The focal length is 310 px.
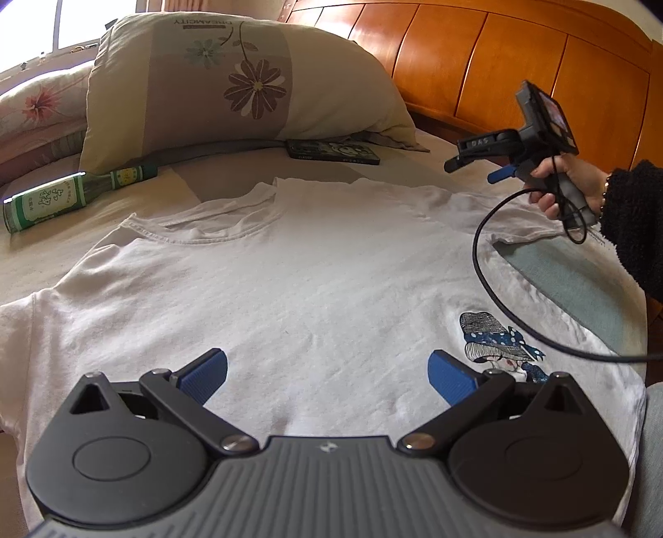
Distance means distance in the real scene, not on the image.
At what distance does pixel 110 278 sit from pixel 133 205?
0.481ft

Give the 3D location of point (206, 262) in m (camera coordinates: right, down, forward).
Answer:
(-0.105, -0.014, 0.253)

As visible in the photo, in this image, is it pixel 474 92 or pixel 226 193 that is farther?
pixel 474 92

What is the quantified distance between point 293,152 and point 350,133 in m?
0.17

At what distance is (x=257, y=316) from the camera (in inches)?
8.45

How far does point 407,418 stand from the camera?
0.17m

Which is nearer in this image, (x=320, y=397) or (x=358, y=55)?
(x=320, y=397)

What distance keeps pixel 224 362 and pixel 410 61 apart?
105.9 centimetres

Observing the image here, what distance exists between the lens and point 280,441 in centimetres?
6.2

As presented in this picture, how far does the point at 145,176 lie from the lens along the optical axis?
369 mm

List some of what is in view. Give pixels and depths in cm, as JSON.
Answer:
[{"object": "bed", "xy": [580, 282], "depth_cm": 31.2}]

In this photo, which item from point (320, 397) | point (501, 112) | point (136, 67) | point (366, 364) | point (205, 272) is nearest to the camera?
point (320, 397)

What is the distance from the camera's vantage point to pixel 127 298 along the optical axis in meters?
0.21

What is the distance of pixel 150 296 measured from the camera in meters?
0.21

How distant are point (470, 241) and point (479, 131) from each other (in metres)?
0.60

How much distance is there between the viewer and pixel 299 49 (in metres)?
0.45

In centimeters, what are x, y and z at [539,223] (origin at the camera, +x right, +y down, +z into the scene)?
(34.7, -9.1, 41.3)

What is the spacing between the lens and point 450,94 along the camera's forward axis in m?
0.75
